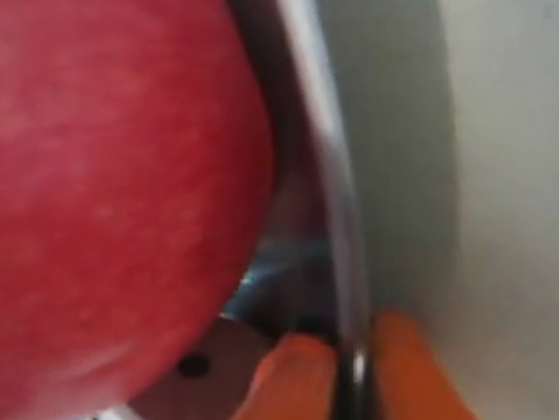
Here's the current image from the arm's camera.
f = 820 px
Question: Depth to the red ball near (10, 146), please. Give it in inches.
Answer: approx. 3.6 inches

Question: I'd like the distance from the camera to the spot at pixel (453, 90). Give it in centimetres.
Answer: approx. 12.0 centimetres

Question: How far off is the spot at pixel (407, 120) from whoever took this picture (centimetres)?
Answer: approx. 12.8 centimetres

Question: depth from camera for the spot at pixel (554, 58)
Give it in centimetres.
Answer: approx. 10.5 centimetres

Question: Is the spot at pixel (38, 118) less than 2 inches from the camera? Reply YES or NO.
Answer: NO

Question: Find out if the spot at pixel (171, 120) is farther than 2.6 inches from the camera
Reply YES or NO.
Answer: YES

